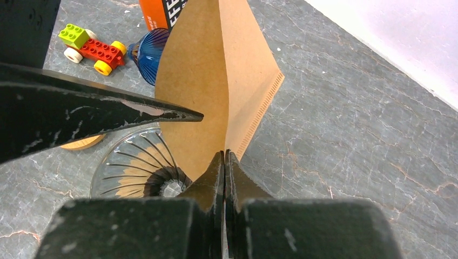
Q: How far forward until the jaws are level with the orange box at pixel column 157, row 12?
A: Roughly 28.4 cm
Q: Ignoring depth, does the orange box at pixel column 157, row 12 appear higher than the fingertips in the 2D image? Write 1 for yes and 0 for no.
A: 1
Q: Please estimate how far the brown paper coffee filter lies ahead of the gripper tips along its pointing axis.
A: Roughly 2.1 cm
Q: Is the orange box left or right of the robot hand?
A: Left
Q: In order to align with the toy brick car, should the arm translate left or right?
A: Left
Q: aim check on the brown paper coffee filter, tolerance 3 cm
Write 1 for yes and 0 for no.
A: 0
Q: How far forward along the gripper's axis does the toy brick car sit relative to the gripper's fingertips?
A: Roughly 29.2 cm
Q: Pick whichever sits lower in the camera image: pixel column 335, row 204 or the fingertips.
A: Pixel column 335, row 204
